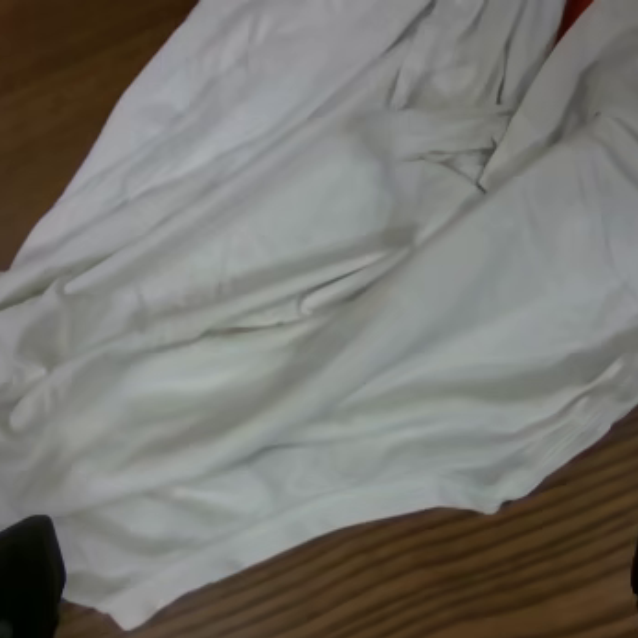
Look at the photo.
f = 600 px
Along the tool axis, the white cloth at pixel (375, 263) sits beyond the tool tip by 23.3 cm.
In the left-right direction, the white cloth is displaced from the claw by 0.7 cm to the right.
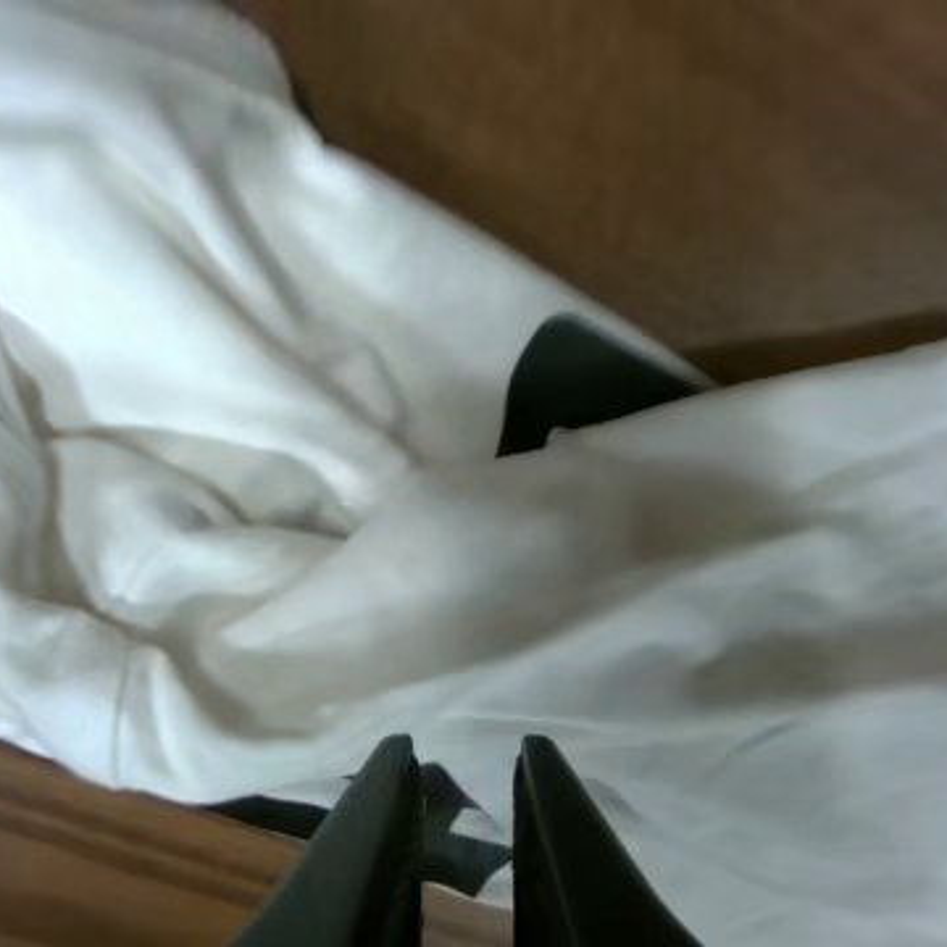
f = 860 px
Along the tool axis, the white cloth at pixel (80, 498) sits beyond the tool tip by 7.5 cm.
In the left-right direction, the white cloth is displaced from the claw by 7.6 cm to the left.
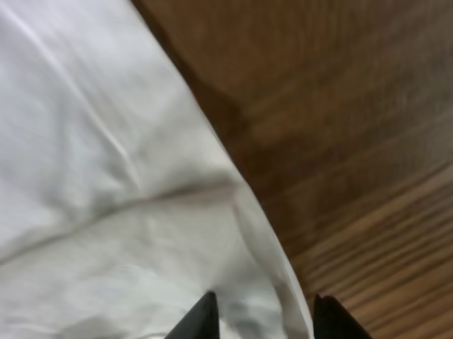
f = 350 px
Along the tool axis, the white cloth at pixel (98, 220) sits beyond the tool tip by 2.1 cm.
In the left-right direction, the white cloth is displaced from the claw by 5.4 cm to the left.
